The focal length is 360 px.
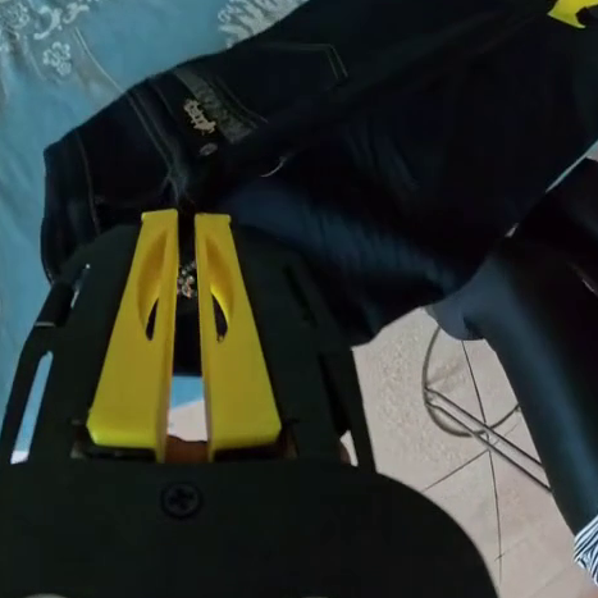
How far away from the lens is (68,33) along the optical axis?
1.336 feet

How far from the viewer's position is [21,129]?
408mm

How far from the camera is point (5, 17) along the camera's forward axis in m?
0.37

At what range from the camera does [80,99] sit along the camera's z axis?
426 millimetres

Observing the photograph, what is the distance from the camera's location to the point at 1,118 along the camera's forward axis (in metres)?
0.40

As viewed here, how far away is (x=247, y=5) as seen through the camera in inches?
18.23

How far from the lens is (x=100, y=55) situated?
0.42m

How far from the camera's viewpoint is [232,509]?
54 mm

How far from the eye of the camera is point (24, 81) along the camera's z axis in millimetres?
400
